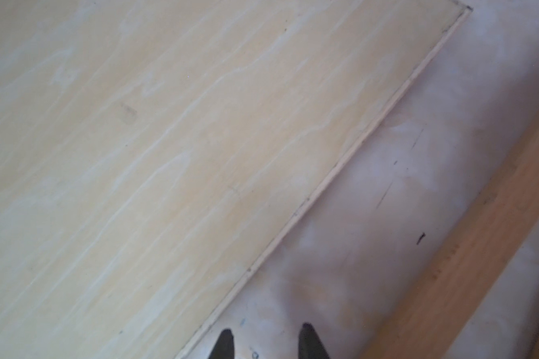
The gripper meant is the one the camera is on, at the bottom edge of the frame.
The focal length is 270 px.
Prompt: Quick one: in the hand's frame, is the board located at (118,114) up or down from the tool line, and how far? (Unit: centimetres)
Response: 6.0 up

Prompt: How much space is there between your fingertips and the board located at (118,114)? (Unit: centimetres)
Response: 12.5

